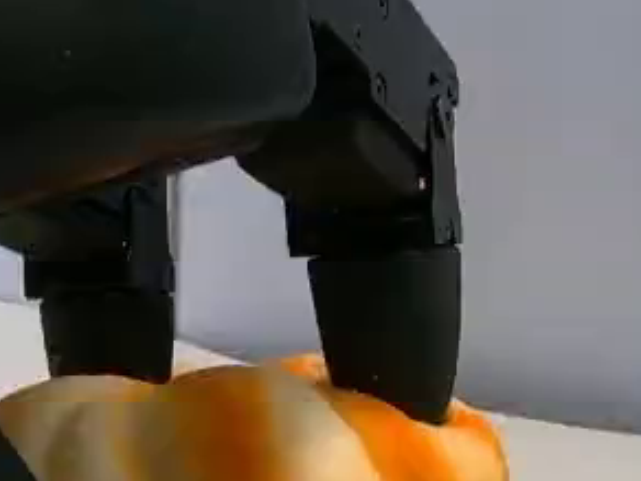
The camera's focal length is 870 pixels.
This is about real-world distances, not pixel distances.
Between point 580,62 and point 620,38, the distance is 2.0 centimeters.
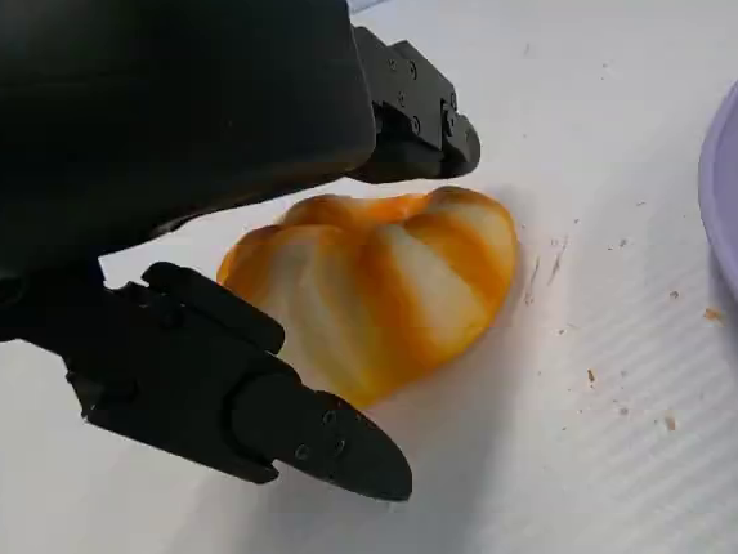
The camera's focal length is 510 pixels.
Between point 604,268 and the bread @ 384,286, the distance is 7.4 centimeters.
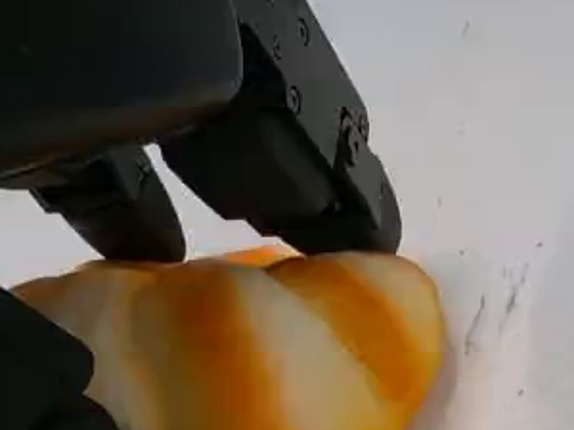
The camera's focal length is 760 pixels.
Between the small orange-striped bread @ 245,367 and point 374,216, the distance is 4.5 centimeters.
